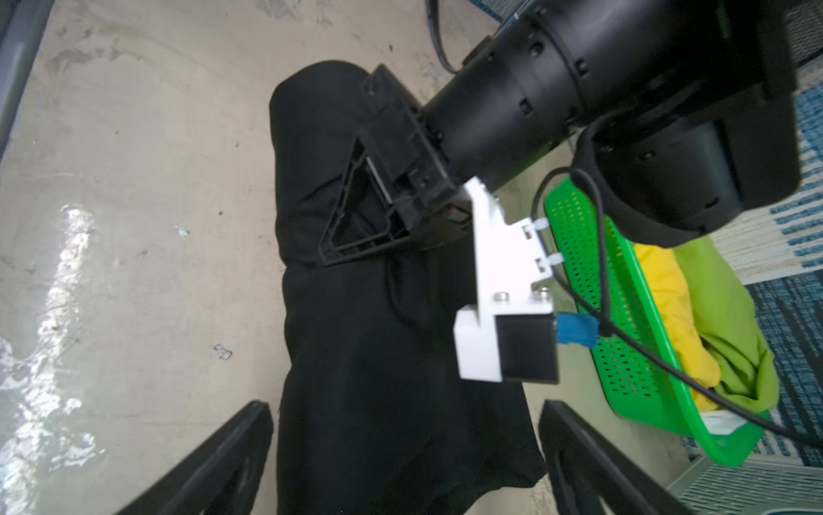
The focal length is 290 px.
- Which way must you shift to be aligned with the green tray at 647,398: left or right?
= right
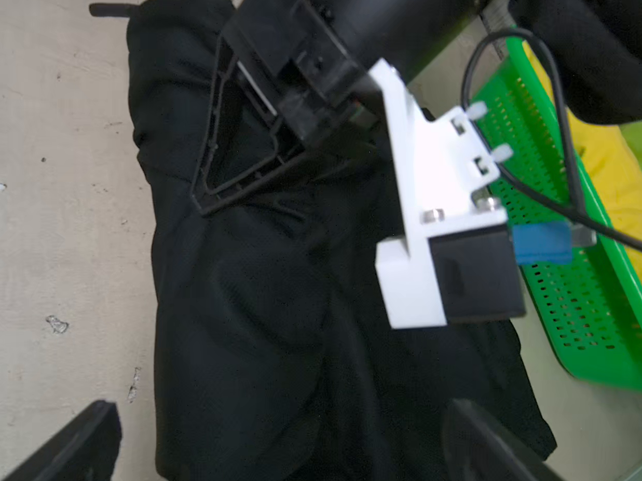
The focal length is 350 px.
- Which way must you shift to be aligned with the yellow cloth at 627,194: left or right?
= right
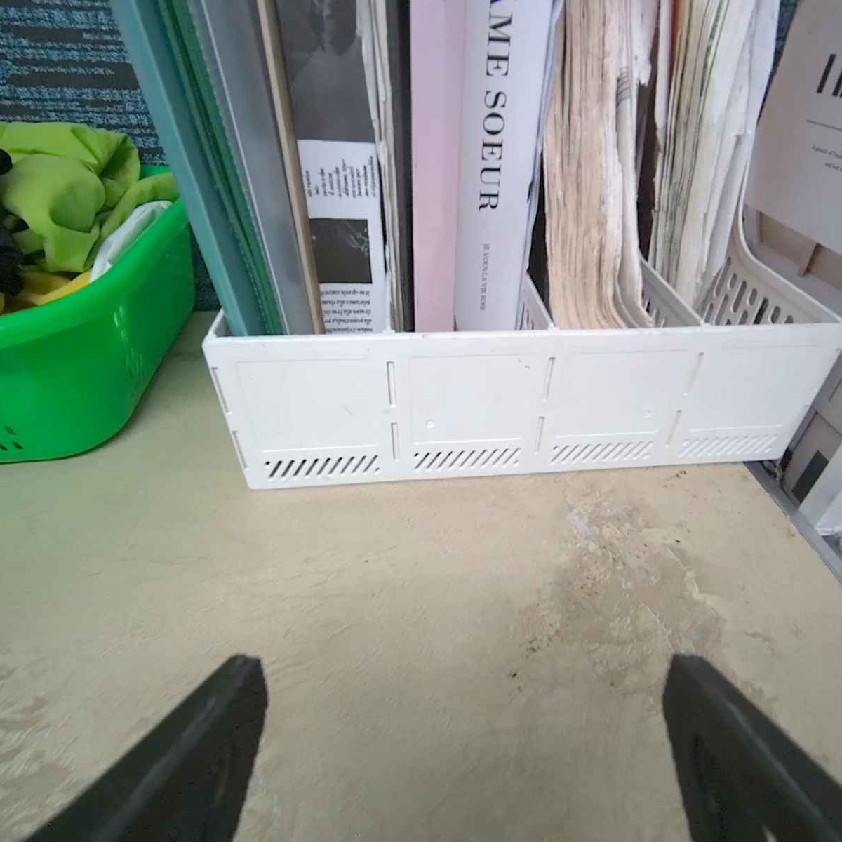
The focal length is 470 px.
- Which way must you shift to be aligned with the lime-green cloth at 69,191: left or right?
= left
